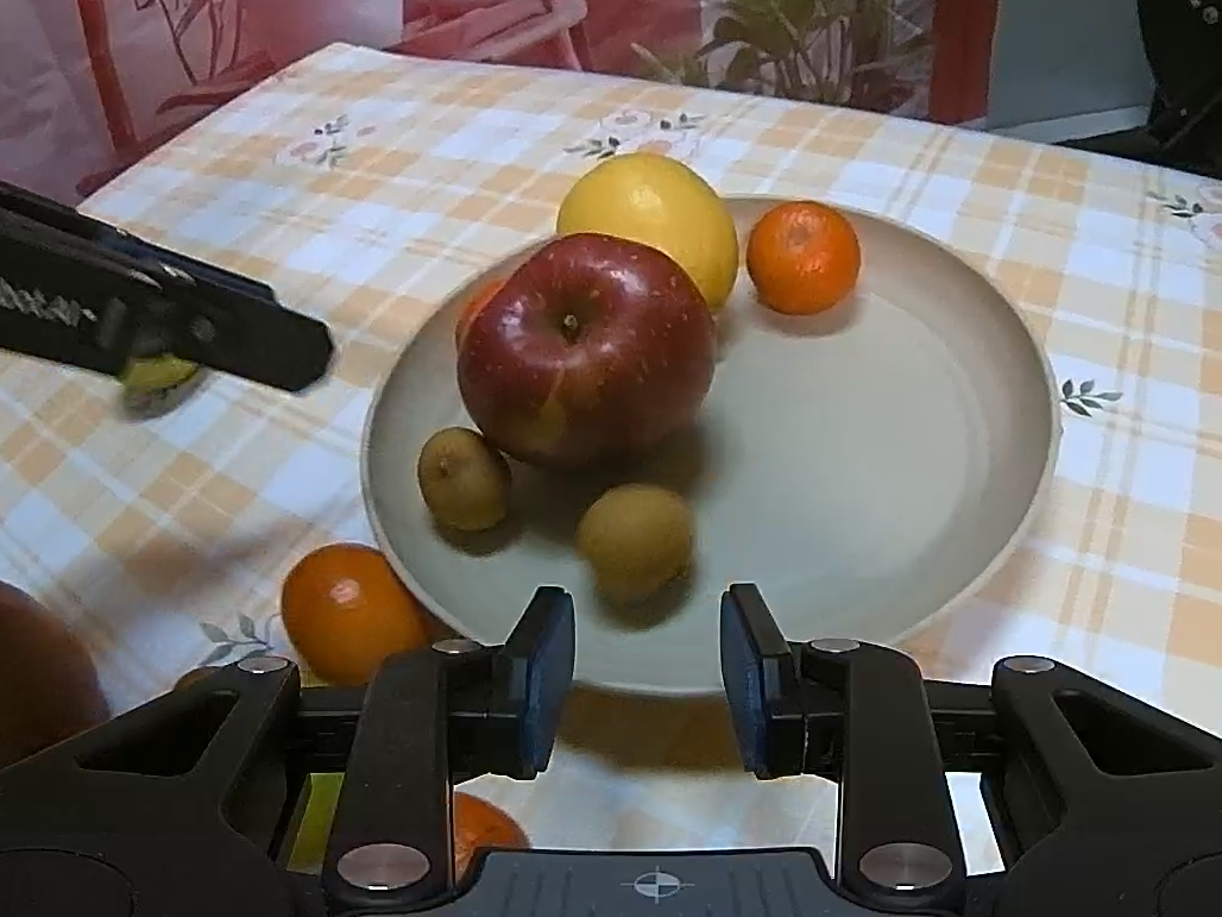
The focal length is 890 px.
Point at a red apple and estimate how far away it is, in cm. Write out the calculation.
Location: (584, 364)
Endpoints: (478, 426), (692, 284)
Size in pixels = sqrt((692 - 478)**2 + (426 - 284)**2) = 257 px
Physical size ~ 6.7 cm
Distance = focal length * physical size / size in pixels = 890 * 6.7 / 257 = 23.2 cm
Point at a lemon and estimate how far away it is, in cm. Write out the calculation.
Location: (643, 198)
Endpoints: (579, 179), (738, 255)
Size in pixels = sqrt((738 - 579)**2 + (255 - 179)**2) = 176 px
Physical size ~ 5.7 cm
Distance = focal length * physical size / size in pixels = 890 * 5.7 / 176 = 28.8 cm
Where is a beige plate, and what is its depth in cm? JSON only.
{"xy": [868, 456], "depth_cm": 24.8}
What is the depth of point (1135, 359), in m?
0.267
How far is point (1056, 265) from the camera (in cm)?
30.9
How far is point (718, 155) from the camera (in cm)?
40.3
